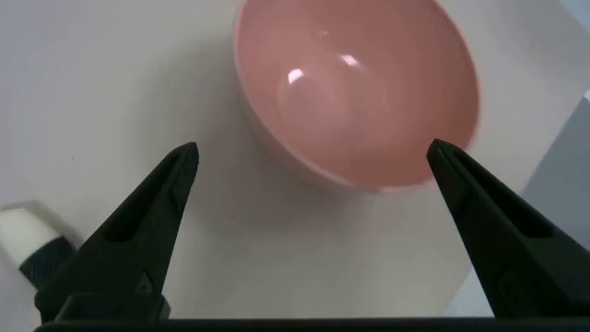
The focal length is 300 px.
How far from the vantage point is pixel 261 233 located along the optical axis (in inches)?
8.22

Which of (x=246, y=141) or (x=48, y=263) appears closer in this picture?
(x=48, y=263)

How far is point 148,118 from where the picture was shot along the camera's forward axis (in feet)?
0.703

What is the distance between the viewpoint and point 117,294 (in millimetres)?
66

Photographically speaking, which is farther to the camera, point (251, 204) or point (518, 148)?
point (518, 148)

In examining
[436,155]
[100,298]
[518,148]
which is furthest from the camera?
[518,148]

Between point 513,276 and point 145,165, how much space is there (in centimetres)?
20.5

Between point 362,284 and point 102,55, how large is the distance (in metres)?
0.253

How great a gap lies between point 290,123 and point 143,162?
107 mm

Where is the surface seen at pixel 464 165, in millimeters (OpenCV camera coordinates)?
(61, -2, 108)

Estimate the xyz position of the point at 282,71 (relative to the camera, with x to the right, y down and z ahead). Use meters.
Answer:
(-0.009, -0.074, 0.226)

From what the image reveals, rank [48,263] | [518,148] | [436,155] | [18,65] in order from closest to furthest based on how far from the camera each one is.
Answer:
[436,155] → [48,263] → [18,65] → [518,148]

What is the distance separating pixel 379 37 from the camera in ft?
0.723

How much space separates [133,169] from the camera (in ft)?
0.661

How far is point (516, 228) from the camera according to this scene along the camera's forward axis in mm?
81

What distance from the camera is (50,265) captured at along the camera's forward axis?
0.535ft

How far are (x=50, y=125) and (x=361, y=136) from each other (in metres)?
0.216

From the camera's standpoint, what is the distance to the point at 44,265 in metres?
0.162

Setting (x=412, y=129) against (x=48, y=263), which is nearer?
(x=48, y=263)

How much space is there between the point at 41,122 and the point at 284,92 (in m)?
0.164

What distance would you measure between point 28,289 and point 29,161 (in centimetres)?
7.7

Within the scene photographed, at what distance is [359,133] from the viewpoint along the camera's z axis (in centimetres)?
23.5

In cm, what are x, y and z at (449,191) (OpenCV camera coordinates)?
(5.7, 0.8, 11.0)
